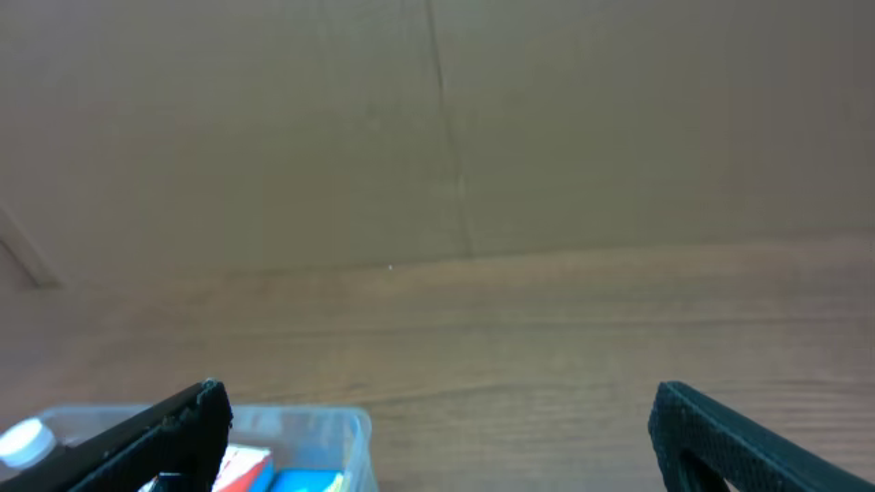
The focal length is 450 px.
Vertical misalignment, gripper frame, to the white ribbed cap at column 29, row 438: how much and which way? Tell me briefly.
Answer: Move 8.1 inches down.
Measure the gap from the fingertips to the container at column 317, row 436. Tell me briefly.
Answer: Looks like 11.3 inches.
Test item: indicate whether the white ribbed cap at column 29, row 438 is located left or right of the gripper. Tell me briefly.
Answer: Left for the white ribbed cap at column 29, row 438.
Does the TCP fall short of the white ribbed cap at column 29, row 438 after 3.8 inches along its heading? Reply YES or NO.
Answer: YES
